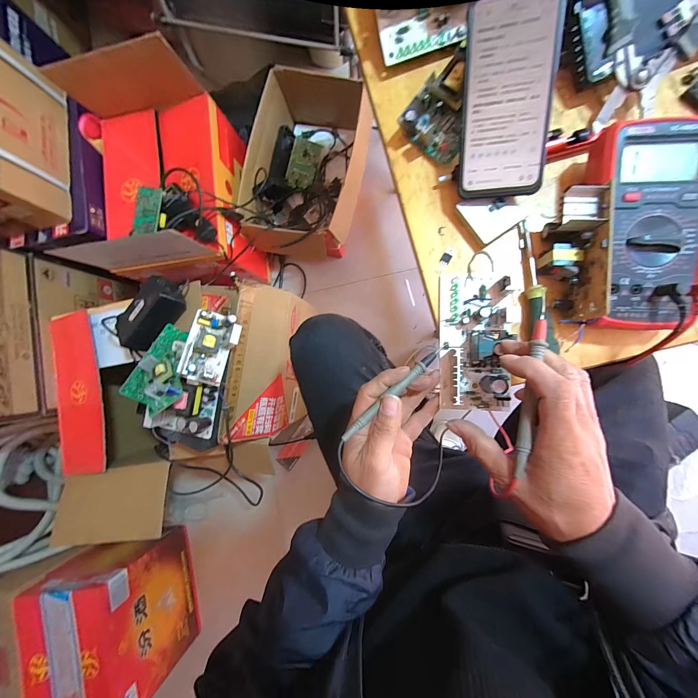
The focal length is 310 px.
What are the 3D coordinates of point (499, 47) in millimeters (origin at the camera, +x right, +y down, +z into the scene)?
(135, -269, 279)

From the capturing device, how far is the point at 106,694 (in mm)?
682

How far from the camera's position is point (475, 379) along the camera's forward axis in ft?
1.093

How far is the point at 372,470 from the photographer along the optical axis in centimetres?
27.8

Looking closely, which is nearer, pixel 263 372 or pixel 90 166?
pixel 263 372

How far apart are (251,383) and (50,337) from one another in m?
0.540

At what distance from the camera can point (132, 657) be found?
0.720m

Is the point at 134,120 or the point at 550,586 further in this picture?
the point at 134,120

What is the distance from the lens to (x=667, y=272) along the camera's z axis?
277mm

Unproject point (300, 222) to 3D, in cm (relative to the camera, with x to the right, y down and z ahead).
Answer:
(-13.4, -35.4, 86.8)

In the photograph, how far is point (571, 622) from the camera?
0.252 meters

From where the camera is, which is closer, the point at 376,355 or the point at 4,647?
the point at 376,355

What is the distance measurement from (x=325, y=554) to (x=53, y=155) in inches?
36.88

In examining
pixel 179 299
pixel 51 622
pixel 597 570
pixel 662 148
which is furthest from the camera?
pixel 51 622

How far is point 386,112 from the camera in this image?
36.6 centimetres

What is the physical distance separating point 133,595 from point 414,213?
41.08 inches

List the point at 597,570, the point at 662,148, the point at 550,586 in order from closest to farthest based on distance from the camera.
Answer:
the point at 597,570, the point at 550,586, the point at 662,148

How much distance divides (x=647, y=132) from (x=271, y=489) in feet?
3.354

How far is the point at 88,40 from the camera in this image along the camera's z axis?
111.7 centimetres

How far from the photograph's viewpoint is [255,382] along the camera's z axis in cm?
61.1

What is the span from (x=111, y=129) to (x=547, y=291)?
1010mm

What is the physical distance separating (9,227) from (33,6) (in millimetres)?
733

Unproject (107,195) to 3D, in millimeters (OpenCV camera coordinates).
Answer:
(-573, -366, 741)
